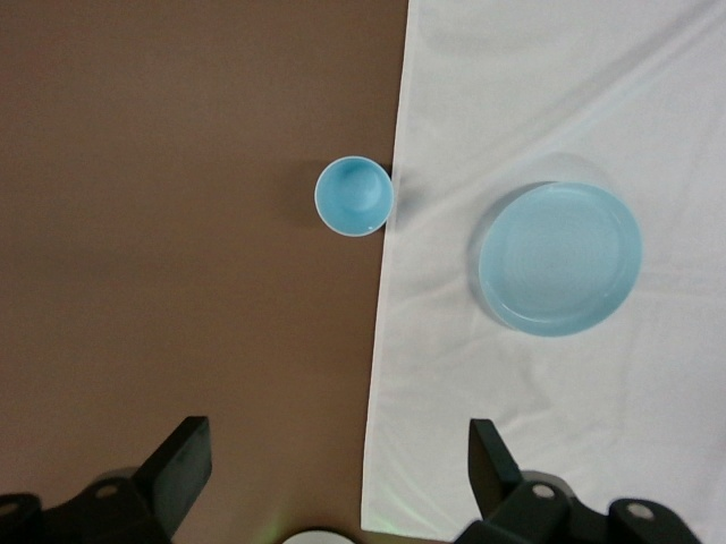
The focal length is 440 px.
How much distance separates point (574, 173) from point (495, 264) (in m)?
0.132

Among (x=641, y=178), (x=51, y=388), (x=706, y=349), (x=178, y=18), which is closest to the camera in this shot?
(x=178, y=18)

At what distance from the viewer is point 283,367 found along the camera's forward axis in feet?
1.870

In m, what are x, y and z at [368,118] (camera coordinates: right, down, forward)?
(0.002, -0.173, 0.479)

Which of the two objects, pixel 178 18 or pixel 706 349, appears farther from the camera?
pixel 706 349

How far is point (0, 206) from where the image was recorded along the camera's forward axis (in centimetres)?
51.8

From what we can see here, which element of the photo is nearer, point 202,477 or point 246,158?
point 202,477

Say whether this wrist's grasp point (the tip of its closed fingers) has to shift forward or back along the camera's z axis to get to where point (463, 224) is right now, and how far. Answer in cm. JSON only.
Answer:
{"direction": "forward", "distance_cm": 34.4}

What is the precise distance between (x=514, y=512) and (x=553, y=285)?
466mm

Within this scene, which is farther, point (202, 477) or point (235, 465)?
point (235, 465)

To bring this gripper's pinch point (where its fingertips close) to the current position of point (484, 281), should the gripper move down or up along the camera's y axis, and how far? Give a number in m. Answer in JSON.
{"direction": "up", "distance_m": 0.057}

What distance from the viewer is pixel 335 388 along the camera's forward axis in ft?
1.892

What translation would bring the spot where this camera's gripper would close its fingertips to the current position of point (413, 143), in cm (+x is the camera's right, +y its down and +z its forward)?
(6.2, -21.0, 32.0)

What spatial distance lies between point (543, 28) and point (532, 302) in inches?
11.67

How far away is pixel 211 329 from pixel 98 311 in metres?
0.146

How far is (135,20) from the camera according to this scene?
0.456 m

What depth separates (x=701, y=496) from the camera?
1.991 feet

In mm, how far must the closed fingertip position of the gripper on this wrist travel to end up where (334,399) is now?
431

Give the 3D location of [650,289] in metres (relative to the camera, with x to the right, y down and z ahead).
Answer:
(0.341, 0.015, 0.524)

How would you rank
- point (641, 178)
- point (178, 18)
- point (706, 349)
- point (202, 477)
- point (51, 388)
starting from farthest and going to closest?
1. point (51, 388)
2. point (706, 349)
3. point (641, 178)
4. point (178, 18)
5. point (202, 477)

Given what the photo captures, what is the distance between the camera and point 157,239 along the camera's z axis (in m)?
0.525

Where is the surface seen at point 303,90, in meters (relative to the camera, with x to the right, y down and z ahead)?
(-0.068, -0.202, 0.472)

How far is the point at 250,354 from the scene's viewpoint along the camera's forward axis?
56.6cm

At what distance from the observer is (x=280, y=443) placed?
0.606 meters

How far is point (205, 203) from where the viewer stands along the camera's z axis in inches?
20.12

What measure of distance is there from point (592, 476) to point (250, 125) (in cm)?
63.8

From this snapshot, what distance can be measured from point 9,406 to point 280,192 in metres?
0.489
